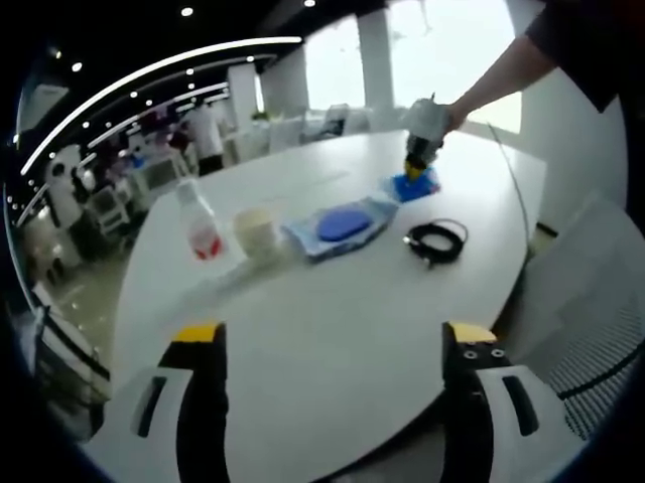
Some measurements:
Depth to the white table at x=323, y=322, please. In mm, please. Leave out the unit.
252
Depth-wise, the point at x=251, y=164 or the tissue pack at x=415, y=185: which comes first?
tissue pack at x=415, y=185
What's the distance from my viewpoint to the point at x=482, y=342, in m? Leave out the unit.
0.074
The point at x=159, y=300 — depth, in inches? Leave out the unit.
11.2
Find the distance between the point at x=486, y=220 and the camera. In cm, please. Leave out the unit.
39.6
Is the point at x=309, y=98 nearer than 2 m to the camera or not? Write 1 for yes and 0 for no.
0
